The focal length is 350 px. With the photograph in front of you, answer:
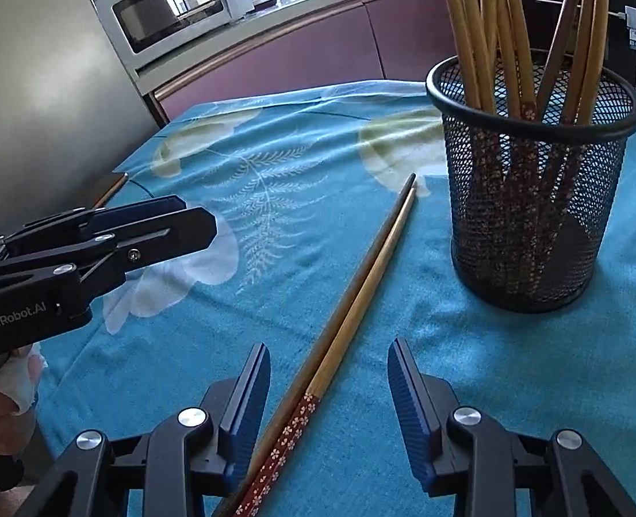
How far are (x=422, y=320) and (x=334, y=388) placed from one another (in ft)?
0.17

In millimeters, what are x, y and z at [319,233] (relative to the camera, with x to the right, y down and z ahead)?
(1, -16, 229)

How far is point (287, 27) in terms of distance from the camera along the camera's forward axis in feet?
2.61

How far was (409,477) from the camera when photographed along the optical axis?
0.382 feet

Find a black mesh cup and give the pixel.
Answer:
[532,189]

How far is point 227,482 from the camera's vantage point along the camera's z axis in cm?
6.5

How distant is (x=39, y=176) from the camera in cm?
47.2

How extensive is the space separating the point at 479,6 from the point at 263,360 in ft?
0.58

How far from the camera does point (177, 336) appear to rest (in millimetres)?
205

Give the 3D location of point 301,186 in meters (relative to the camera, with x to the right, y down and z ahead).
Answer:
(-0.013, -0.056, 0.272)

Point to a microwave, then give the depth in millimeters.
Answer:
(176, 5), 721 millimeters

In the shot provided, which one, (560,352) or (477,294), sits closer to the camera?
(560,352)

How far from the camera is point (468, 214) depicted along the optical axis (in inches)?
5.49

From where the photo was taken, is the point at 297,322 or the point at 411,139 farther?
the point at 411,139

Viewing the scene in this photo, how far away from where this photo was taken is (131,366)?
0.20m

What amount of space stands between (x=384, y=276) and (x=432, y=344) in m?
0.05

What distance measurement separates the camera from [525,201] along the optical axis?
109 mm

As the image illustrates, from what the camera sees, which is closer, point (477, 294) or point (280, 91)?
point (477, 294)

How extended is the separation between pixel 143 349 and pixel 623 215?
1.046 ft
